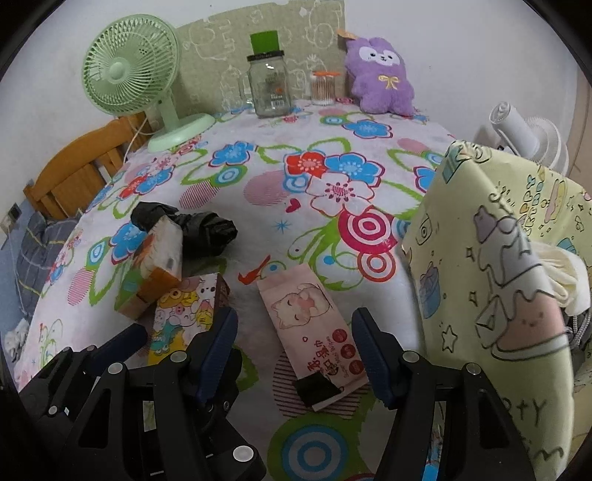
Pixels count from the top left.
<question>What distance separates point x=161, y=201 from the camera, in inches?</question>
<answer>10.0 in</answer>
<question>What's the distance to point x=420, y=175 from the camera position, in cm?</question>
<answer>22.6 cm</answer>
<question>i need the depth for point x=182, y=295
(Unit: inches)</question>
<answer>5.2 in</answer>
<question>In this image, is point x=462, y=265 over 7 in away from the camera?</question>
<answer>Nope</answer>
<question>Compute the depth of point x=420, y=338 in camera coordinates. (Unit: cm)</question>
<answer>12.3 cm</answer>
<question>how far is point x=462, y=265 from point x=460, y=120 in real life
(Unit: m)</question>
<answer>0.702 m</answer>
